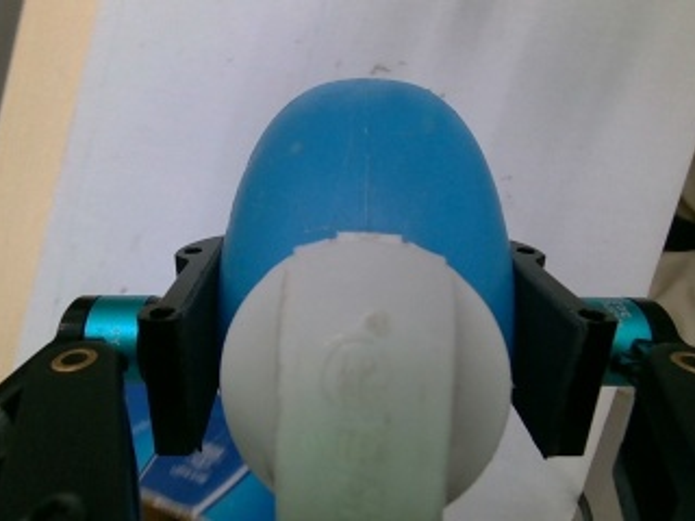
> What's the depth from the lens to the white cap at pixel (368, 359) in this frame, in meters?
Around 0.056 meters.
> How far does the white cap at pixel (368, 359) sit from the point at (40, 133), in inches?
Around 19.2 inches.
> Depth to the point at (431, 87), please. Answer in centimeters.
Around 38.0 centimeters.
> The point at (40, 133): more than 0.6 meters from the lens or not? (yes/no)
No.
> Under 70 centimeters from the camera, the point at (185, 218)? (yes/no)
Yes.
